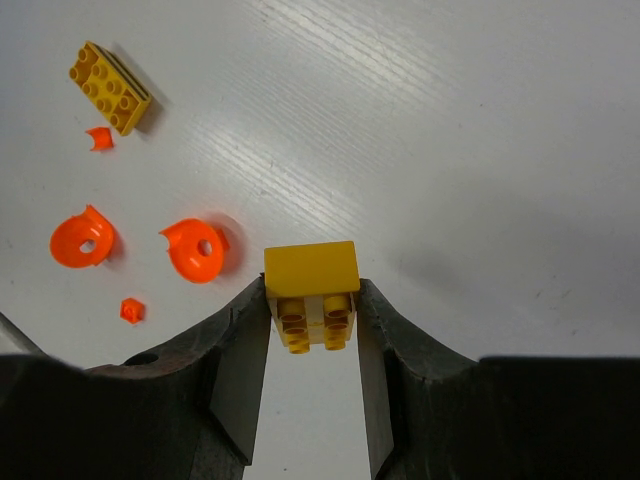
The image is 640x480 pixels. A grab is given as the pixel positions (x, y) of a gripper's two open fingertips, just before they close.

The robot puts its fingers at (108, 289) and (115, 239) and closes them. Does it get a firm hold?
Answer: No

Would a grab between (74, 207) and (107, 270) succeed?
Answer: Yes

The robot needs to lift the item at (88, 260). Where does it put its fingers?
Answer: [[84, 276], [96, 206]]

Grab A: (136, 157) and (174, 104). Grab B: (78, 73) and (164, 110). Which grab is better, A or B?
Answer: B

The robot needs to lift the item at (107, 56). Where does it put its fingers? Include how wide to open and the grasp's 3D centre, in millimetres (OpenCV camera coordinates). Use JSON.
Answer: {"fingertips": [[98, 36], [139, 144]], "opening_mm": 83, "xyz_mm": [-154, -109, 288]}

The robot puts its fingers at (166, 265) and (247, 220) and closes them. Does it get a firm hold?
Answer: Yes

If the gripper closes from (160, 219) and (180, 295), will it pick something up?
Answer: No

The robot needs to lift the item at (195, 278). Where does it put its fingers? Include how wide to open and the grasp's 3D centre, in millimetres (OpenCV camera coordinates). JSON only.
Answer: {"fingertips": [[188, 203], [221, 291]], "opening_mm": 69, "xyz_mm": [-91, 7, 291]}

